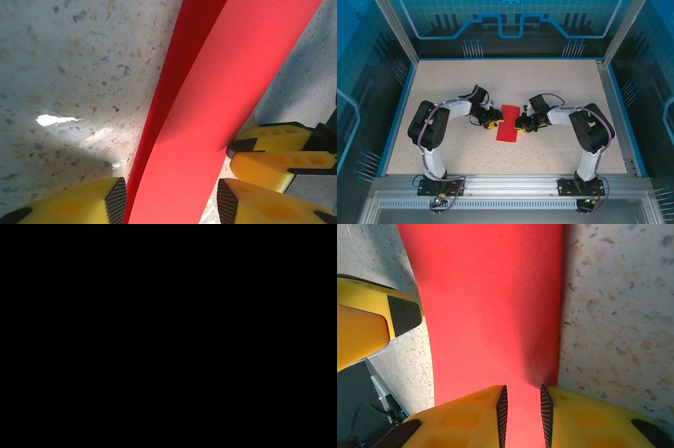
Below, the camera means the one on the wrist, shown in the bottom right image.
Q: From fingertips to the paper near (486, 276), what's the distance?
A: 5.1cm
